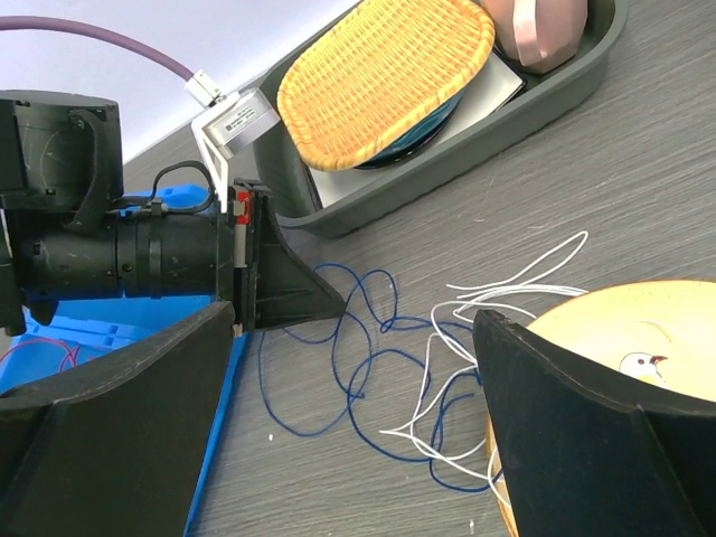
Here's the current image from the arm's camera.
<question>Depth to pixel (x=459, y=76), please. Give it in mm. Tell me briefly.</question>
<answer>About 338 millimeters.</answer>
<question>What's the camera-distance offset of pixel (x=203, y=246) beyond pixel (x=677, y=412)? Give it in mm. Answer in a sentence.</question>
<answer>I'd say 210 millimeters.</answer>
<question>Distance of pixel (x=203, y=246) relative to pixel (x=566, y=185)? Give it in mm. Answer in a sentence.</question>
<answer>They're about 281 millimeters apart.</answer>
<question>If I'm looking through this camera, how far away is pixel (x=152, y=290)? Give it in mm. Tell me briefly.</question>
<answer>Close to 268 millimeters.</answer>
